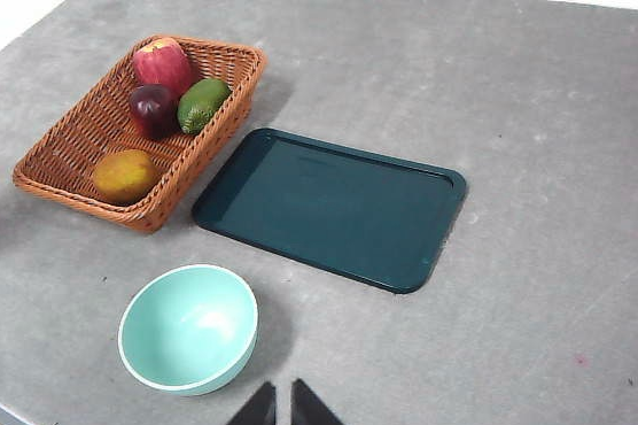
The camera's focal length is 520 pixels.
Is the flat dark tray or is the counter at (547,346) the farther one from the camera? It would be the flat dark tray.
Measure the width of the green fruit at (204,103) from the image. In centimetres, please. About 4.3 centimetres across.
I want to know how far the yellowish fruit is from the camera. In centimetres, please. Roughly 55.9 centimetres from the viewpoint.
